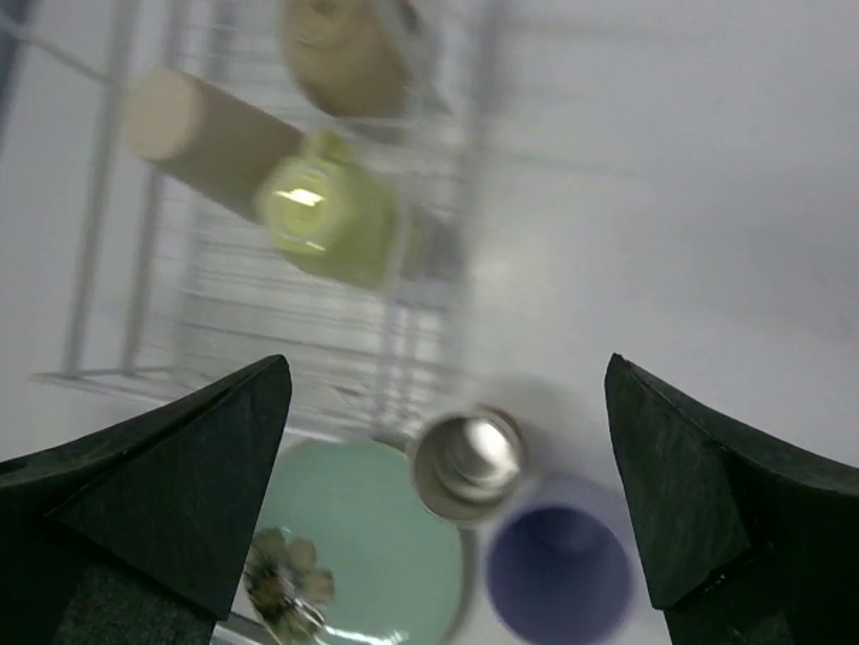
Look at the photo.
Of the mint-green plate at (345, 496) and the small metal cup, the one closer to the gripper's fingertips is the small metal cup.
